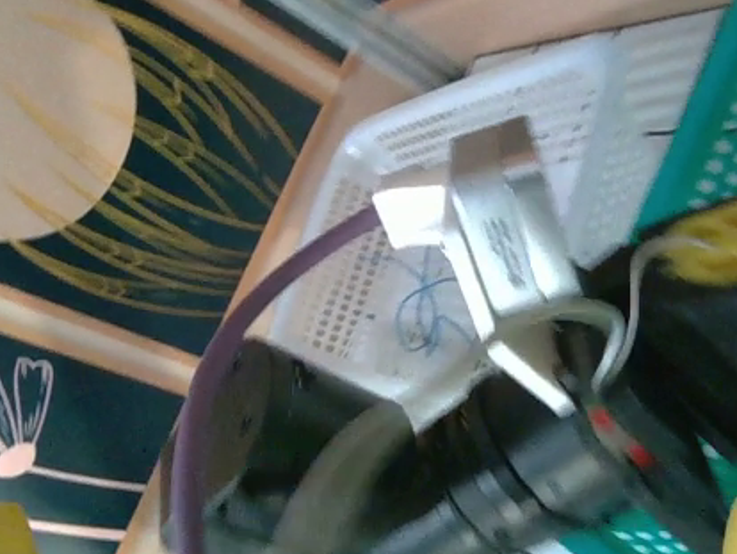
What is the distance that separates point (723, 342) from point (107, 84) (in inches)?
24.77

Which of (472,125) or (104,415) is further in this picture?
(104,415)

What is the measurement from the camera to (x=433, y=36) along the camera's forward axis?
754 millimetres

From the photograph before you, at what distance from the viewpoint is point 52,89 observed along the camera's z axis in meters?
0.65

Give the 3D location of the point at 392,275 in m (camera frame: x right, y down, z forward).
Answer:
(0.024, -0.002, 0.700)

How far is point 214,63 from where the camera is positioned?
712 mm

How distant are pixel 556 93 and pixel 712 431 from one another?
32.8cm

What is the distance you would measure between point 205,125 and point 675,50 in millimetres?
442

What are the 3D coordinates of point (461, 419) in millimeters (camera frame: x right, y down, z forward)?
(31, 47, 231)

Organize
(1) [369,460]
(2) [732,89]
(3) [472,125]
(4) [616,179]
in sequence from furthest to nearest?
(3) [472,125] → (4) [616,179] → (2) [732,89] → (1) [369,460]

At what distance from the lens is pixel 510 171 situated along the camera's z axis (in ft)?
0.57

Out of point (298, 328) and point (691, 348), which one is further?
point (298, 328)

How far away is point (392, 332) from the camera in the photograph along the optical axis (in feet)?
2.18

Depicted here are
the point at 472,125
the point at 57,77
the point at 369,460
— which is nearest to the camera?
the point at 369,460

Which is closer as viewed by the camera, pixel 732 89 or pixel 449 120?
pixel 732 89

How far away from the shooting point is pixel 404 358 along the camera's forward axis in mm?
632

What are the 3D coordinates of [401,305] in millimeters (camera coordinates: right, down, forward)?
(31, 27, 671)

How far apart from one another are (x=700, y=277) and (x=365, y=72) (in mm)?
645

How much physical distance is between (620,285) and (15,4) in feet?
2.04

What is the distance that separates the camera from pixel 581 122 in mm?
500

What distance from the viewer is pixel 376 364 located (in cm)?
66.6

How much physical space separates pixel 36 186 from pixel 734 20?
0.58 m

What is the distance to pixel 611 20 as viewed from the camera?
57.3 cm
